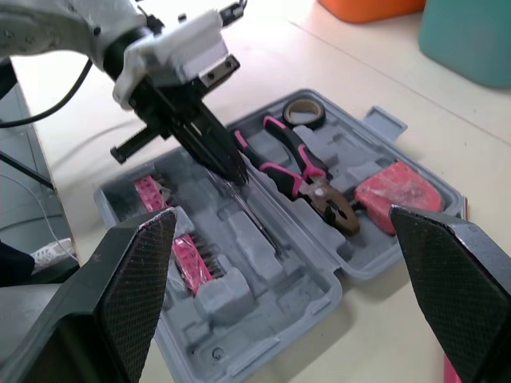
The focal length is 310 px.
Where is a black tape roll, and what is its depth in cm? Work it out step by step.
Pixel: (299, 105)
Opposite edges: (283, 110), (325, 115)
Size in the image = √((325 - 283)² + (115 - 110)²) = 42 px
True size ≈ 4.4 cm
Depth = focal length · true size / size in the image = 310 · 4.4 / 42 = 32.5 cm
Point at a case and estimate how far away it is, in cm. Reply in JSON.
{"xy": [217, 334], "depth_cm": 20.4}
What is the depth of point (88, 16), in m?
0.22
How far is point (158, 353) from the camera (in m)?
0.21
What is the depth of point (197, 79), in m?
0.23
